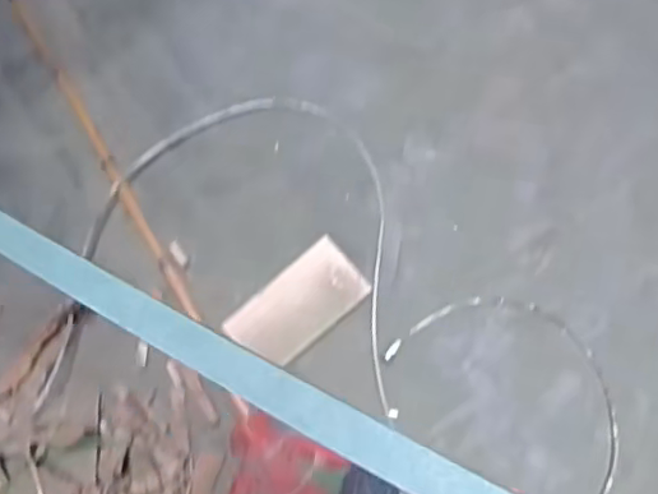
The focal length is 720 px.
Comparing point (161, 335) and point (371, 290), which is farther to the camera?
point (371, 290)

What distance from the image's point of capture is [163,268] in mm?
1428

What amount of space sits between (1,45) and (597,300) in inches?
53.08

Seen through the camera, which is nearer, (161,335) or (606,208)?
(161,335)

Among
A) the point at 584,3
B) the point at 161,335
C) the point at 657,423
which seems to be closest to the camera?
the point at 161,335

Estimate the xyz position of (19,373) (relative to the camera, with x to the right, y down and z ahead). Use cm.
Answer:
(-60.9, 24.9, 140.6)

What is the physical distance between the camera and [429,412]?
1371mm

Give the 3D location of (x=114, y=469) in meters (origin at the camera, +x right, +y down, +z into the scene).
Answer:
(-0.398, 0.411, 1.319)

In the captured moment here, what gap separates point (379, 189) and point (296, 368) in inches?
15.39

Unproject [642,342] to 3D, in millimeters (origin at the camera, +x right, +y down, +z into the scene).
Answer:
(589, 181, 1363)

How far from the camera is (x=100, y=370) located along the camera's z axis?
1382 mm

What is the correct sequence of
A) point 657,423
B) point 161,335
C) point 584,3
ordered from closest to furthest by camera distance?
point 161,335, point 657,423, point 584,3

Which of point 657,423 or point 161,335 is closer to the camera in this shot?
point 161,335

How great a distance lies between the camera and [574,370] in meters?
1.353

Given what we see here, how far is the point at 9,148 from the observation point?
1.449 meters

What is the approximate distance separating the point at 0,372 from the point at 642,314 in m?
1.246

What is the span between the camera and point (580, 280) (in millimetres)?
1384

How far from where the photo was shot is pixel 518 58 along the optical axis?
57.35 inches

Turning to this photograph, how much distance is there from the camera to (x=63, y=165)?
1.441m

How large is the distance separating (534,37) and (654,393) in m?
0.727

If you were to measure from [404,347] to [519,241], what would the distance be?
0.303m

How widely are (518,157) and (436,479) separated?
1.109 meters

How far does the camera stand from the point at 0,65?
1571 millimetres
